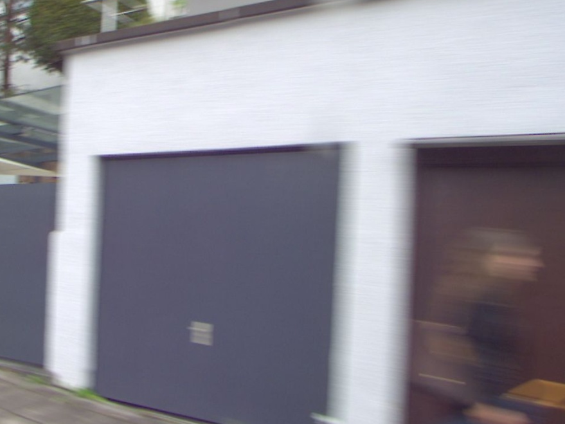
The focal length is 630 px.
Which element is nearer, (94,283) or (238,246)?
(238,246)

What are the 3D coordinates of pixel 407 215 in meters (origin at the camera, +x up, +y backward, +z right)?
(-0.03, -4.26, 0.78)

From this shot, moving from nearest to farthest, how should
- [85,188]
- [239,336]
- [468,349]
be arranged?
[468,349], [239,336], [85,188]

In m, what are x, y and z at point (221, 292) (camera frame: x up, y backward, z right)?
(-0.59, -4.85, -0.47)

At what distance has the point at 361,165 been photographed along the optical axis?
440cm

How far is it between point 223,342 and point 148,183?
1430 mm

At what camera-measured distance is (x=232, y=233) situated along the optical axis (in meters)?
4.83

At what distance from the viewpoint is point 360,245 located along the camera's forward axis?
14.2 feet

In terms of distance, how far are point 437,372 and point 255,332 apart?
1794 mm

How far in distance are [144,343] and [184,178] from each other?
53.4 inches

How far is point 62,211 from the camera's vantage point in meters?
5.50

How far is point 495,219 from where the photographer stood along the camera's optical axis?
419 centimetres

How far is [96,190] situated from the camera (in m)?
5.42

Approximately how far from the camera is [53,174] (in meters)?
9.65

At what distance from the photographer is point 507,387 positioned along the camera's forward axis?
3468mm

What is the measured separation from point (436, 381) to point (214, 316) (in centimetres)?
208

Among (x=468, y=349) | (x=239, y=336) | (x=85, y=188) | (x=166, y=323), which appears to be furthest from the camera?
(x=85, y=188)

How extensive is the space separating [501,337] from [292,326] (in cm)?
163

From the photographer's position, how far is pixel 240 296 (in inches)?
187

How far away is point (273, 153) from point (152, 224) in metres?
1.20

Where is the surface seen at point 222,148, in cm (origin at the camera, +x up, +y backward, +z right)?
(46, -484, -46)
